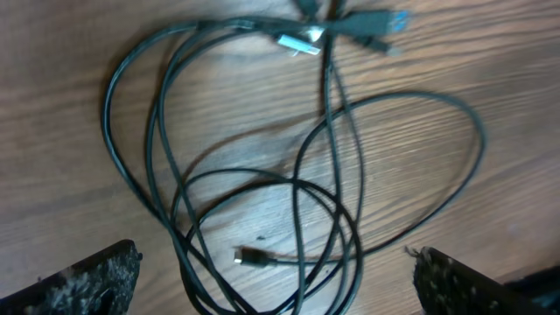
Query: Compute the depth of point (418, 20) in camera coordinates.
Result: Around 19 cm.
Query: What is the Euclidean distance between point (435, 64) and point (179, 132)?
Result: Around 19 cm.
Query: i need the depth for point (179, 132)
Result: Around 19 cm.
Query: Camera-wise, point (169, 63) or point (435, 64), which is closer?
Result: Point (169, 63).
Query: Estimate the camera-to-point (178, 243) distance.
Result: Around 21 cm.
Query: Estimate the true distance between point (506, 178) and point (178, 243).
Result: Around 32 cm.
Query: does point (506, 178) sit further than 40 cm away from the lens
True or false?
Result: False.
